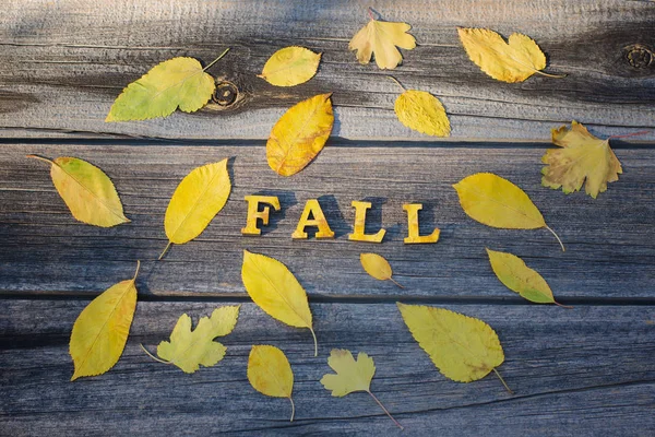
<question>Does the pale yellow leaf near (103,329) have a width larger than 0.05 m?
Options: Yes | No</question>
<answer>No</answer>
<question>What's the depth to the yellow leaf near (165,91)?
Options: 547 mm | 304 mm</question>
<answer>547 mm</answer>
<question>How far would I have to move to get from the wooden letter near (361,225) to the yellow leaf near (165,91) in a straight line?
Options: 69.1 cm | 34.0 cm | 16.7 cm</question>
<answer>16.7 cm</answer>
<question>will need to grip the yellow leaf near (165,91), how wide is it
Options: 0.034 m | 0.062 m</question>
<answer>0.034 m</answer>
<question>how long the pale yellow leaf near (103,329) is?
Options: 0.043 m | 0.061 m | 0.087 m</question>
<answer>0.087 m</answer>
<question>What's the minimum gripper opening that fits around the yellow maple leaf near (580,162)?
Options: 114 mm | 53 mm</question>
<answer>53 mm</answer>
